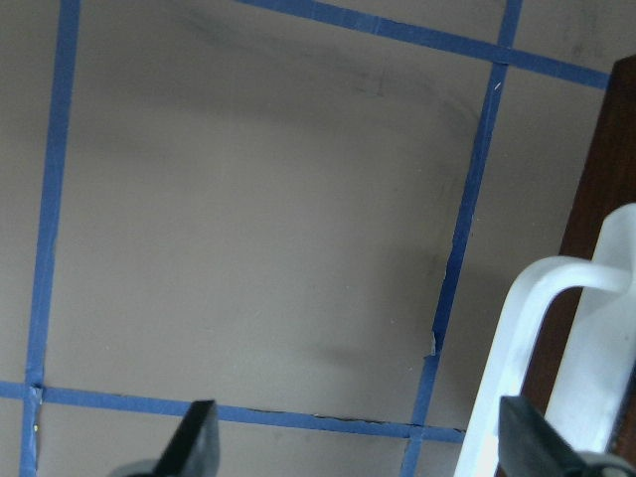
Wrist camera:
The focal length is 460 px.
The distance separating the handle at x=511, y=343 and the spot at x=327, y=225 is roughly 14.8 cm.
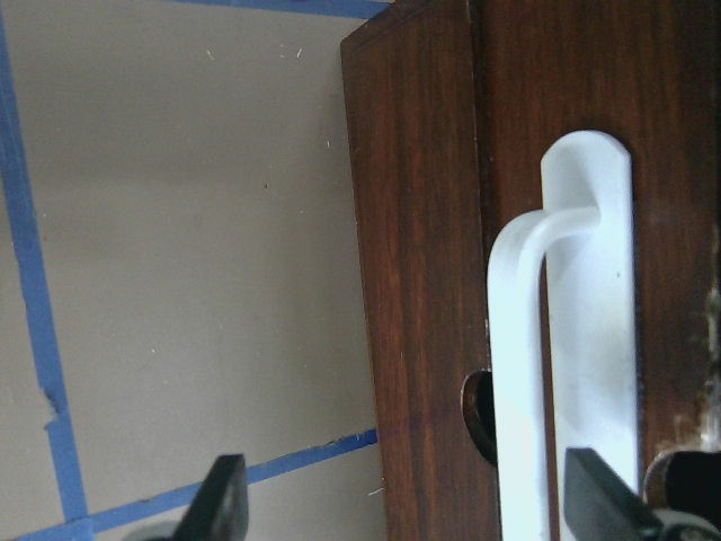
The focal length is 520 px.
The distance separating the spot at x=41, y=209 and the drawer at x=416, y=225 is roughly 16.4 cm.
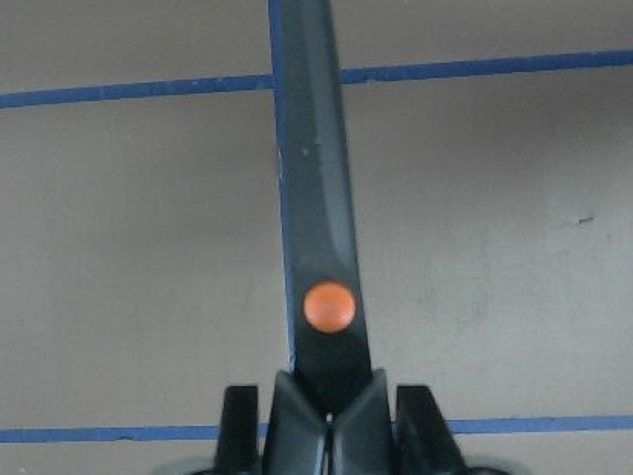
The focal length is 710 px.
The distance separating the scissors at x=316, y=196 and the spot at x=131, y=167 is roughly 36.5 cm.
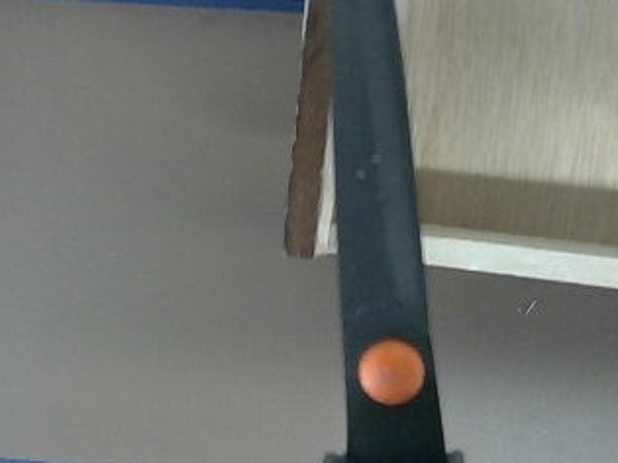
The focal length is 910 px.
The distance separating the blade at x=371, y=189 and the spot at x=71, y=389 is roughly 35.0 cm.
